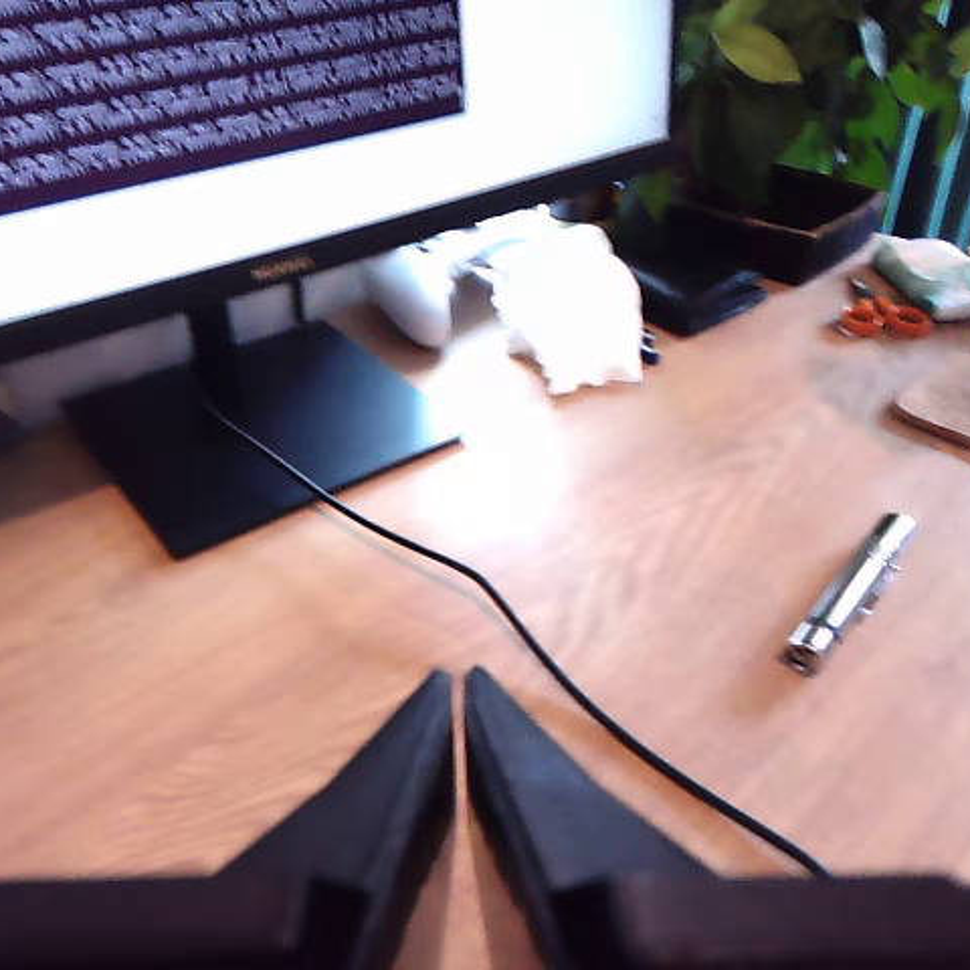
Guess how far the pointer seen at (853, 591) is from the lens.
The camera is 39.7 centimeters from the pointer seen at (853, 591).

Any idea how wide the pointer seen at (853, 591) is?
I'd estimate 2.3 centimeters.

